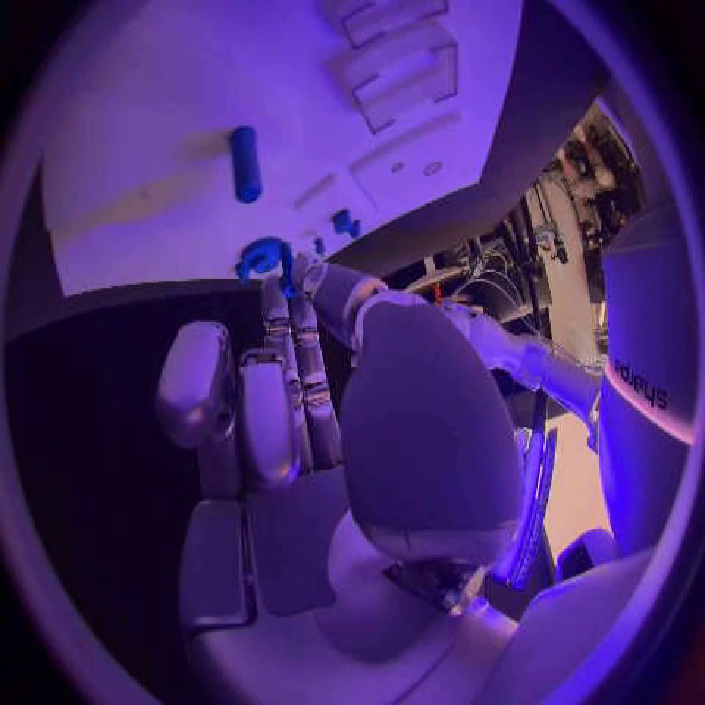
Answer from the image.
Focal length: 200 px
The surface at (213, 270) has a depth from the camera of twenty-three centimetres.
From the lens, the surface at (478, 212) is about thirty-five centimetres away.
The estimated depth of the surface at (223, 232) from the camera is seventeen centimetres.
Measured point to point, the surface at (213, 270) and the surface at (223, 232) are eight centimetres apart.
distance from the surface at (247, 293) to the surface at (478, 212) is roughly fifty-three centimetres
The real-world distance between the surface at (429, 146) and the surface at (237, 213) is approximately nineteen centimetres.
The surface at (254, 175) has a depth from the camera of eight centimetres.
